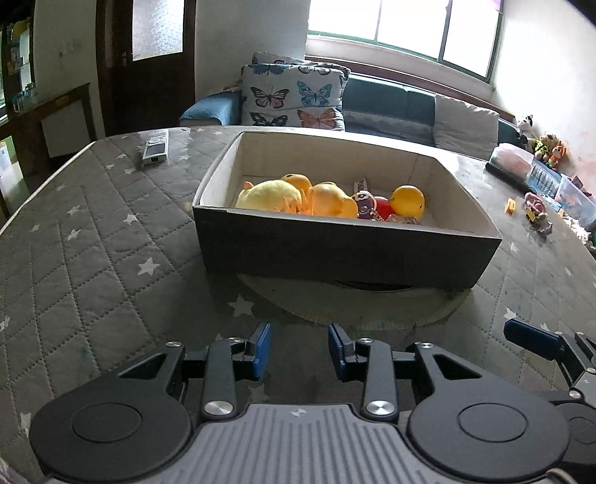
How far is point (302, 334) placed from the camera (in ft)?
0.683

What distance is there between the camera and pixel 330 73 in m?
1.342

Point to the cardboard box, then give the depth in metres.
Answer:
[346,249], 0.217 metres

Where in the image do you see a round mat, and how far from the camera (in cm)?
(354, 308), 23.0 cm

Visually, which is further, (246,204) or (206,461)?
(246,204)

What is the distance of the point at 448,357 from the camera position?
0.080 meters

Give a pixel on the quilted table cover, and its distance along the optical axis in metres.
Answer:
[92,238], 0.262 metres

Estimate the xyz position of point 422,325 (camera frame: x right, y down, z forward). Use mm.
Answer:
(108, 55, 222)

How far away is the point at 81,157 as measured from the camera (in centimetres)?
44.2

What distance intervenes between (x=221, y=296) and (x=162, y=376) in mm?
159

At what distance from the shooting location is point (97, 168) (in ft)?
1.293

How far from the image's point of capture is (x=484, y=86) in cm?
195.3

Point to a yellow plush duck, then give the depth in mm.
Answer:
(269, 193), 225 mm

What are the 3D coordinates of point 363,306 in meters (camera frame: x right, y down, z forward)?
(0.055, 0.038, 0.232)

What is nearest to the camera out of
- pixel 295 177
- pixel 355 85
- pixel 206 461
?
pixel 206 461

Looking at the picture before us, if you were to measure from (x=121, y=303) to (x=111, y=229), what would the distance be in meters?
0.121

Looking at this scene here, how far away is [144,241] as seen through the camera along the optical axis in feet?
0.871

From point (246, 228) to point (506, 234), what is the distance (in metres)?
0.397

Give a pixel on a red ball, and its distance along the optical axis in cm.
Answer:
(384,204), 28.9 cm

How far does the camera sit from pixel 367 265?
22.9 cm

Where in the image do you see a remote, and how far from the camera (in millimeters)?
(154,149), 415 millimeters

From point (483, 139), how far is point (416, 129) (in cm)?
54.9

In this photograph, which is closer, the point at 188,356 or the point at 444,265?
the point at 188,356
